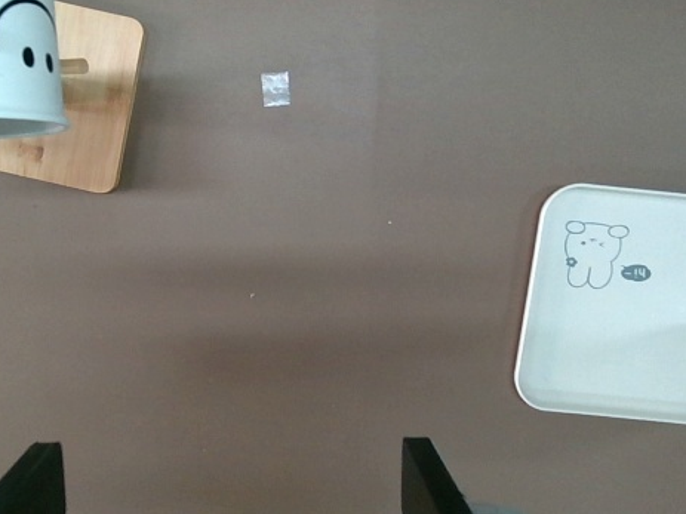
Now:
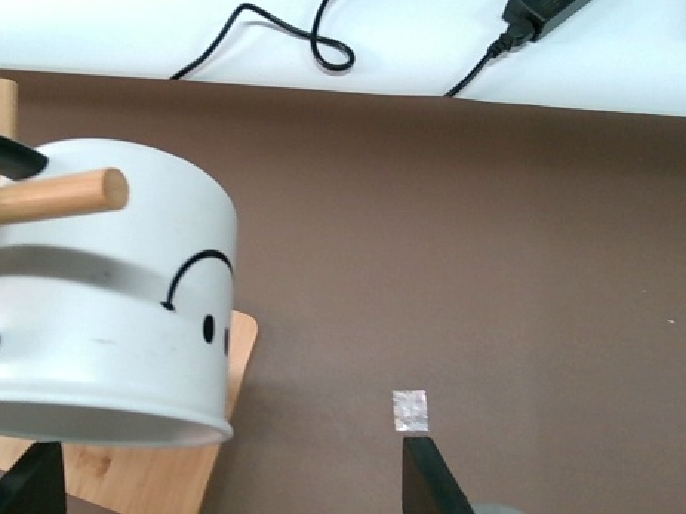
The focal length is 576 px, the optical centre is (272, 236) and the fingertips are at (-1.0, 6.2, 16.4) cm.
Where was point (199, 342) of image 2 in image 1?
[21, 67]
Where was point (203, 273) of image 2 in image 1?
[16, 16]
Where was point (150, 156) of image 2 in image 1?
out of view
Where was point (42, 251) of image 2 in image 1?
out of view
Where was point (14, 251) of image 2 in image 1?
out of view
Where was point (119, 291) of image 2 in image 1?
out of view
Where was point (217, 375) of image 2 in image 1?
[45, 87]
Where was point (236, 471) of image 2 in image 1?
[143, 146]
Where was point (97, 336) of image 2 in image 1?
out of view
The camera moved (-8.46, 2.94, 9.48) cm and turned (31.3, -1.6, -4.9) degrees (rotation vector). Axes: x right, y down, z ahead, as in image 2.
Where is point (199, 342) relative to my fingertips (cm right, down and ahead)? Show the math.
In image 1: (21, 67)
Lens distortion: small
With the camera's turn undone = (21, 67) rotated by (-31.3, 1.6, 4.9) degrees = (45, 369)
Parallax in x = 45 - 199 = -154 px
Pixels from centre = 45 - 272 = -227 px
Depth = (focal length * move right - pixels from centre * move ahead) / parallax = (576 * (-8.46) - (-227) * 9.48) / (-154) = (-4872.96 - (-2151.96)) / (-154) = -2721 / (-154) = 17.7 cm
Right of the camera = (x - centre x) * depth / focal length = (199 - 272) * 17.7 / 576 = -2.2 cm
Down from the camera = (y - centre y) * depth / focal length = (342 - 236) * 17.7 / 576 = 3.3 cm
From the fingertips = (right, down, depth) - fingertips = (-2.2, 3.3, 17.7) - (-1.0, 6.2, 16.4) = (-1.2, -2.9, 1.3) cm
Between the fingers? no
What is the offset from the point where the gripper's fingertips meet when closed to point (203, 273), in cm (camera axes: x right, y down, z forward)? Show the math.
In image 1: (16, 16)
Lens distortion: small
With the camera's turn undone = (16, 16) rotated by (-31.3, 1.6, 4.9) degrees = (55, 323)
Parallax in x = 55 - 203 = -148 px
Pixels from centre = 55 - 272 = -217 px
Depth = (focal length * move right - pixels from centre * move ahead) / parallax = (576 * (-8.46) - (-217) * 9.48) / (-148) = (-4872.96 - (-2057.16)) / (-148) = -2815.8 / (-148) = 19.0 cm
Right of the camera = (x - centre x) * depth / focal length = (203 - 272) * 19.0 / 576 = -2.3 cm
Down from the camera = (y - centre y) * depth / focal length = (273 - 236) * 19.0 / 576 = 1.2 cm
From the fingertips = (right, down, depth) - fingertips = (-2.3, 1.2, 19.0) - (-1.0, 6.2, 16.4) = (-1.3, -5.0, 2.6) cm
Between the fingers? no
